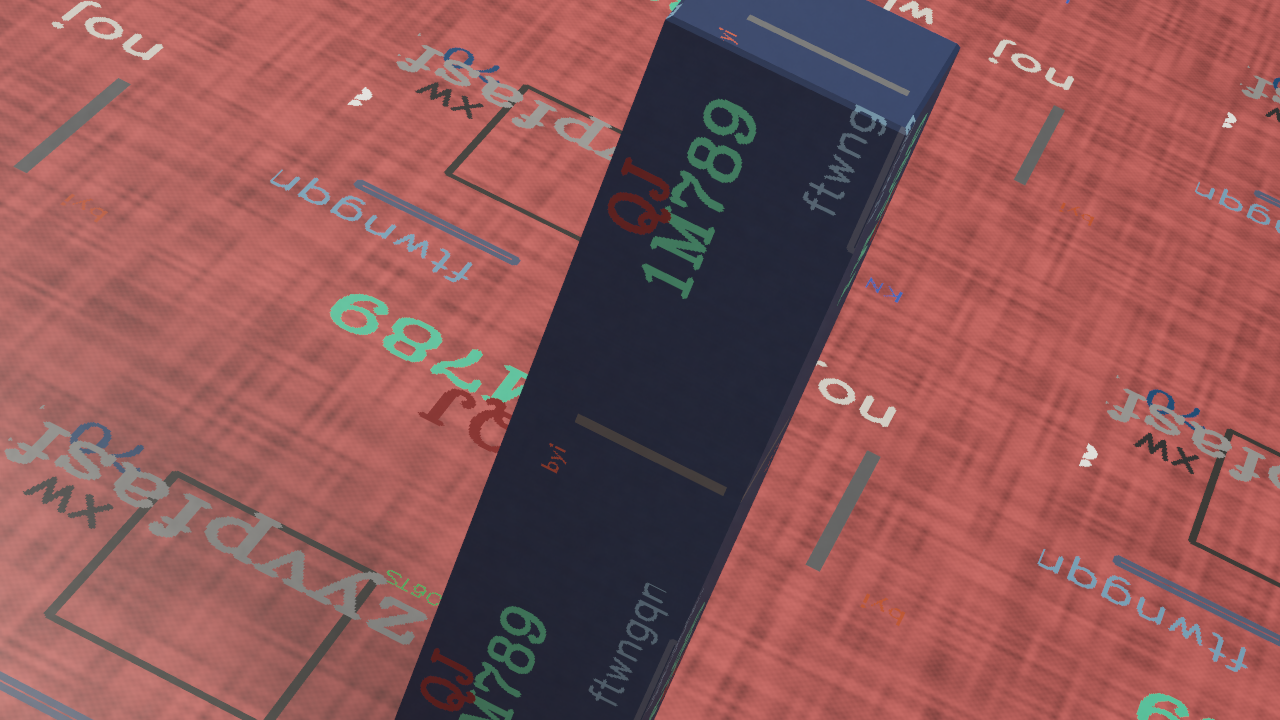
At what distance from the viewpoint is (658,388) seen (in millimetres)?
538

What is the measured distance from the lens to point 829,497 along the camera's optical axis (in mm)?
744

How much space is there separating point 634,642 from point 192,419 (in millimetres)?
162

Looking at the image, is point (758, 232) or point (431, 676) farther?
point (431, 676)

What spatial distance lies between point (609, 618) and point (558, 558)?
15 millimetres

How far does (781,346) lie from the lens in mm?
525

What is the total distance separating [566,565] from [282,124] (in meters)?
0.26

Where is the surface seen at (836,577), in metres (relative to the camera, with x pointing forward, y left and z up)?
(0.720, -0.046, -0.051)

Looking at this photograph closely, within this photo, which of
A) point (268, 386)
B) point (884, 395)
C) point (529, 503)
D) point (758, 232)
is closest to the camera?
point (758, 232)

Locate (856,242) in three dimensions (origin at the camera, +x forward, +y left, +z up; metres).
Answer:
(0.511, -0.036, 0.020)

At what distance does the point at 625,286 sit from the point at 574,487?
0.04m

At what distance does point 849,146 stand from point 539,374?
0.254 ft

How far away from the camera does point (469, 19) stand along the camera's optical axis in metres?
0.87

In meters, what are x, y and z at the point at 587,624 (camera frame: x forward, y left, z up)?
(0.569, 0.010, -0.049)

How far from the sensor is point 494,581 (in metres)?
0.57

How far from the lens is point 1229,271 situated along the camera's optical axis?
895mm

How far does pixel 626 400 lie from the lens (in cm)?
54.1

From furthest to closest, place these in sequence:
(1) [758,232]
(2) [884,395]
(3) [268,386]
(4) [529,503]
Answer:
(2) [884,395] > (3) [268,386] > (4) [529,503] > (1) [758,232]

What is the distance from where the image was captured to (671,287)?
527mm

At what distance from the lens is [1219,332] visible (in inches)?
34.07

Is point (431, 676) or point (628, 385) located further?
point (431, 676)

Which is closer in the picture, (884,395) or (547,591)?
(547,591)

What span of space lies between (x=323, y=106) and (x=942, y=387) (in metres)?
0.18
